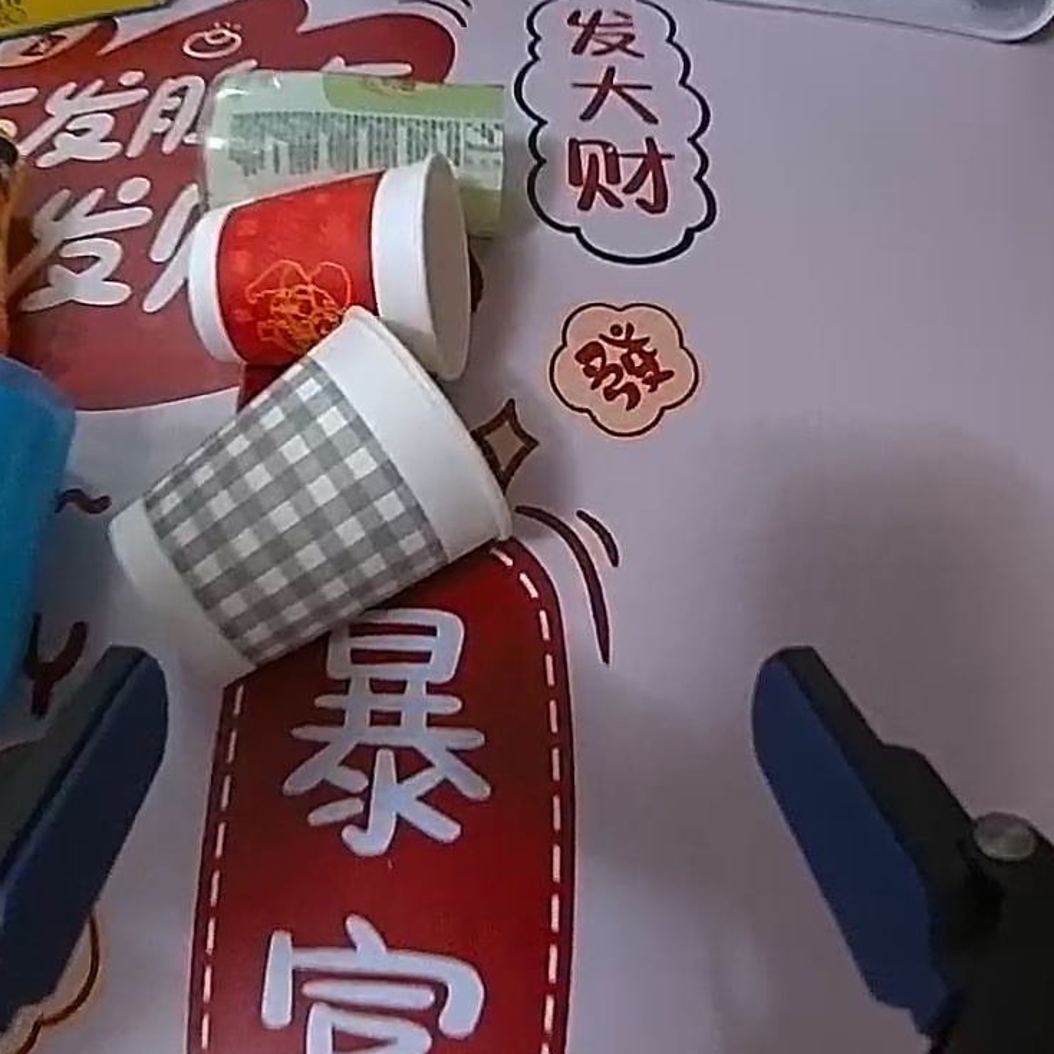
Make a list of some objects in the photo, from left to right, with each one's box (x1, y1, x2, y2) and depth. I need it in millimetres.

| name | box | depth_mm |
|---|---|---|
| gray checkered paper cup | [111, 309, 511, 686] | 198 |
| red paper cup | [188, 155, 471, 379] | 249 |

